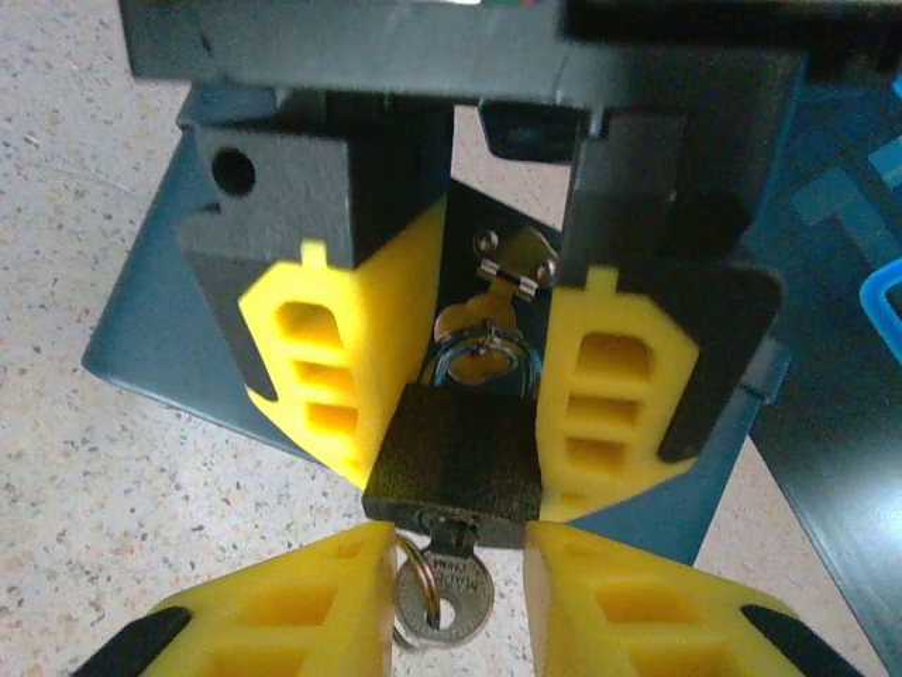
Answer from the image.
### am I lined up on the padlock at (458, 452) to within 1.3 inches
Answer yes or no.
Yes.

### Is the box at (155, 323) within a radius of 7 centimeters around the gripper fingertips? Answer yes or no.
No.

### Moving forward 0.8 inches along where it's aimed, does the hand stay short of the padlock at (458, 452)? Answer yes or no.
No.

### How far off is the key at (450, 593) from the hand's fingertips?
Roughly 7 millimeters.

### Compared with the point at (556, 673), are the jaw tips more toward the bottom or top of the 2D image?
Top.

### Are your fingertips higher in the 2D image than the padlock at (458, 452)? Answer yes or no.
No.

